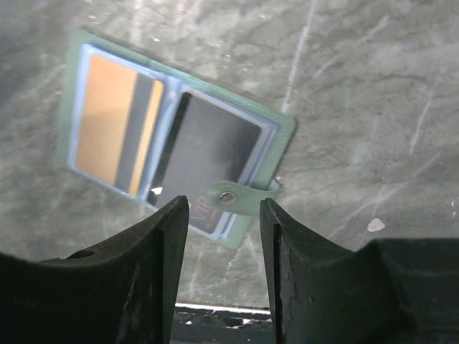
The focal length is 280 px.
true length of the sage-green card holder (cm): 17
range to the sage-green card holder (cm): 20
the dark card z distance from camera (cm): 19
